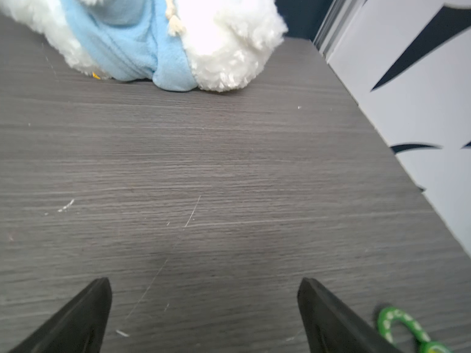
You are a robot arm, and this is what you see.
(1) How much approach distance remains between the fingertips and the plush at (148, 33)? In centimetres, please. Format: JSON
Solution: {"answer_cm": 15.1}
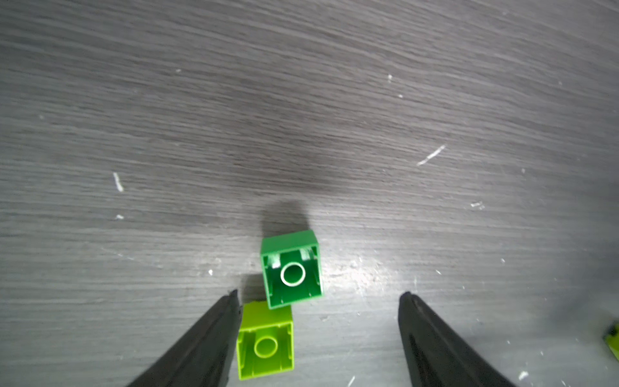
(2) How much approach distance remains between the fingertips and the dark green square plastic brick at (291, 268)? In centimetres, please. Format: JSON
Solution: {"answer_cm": 3.0}
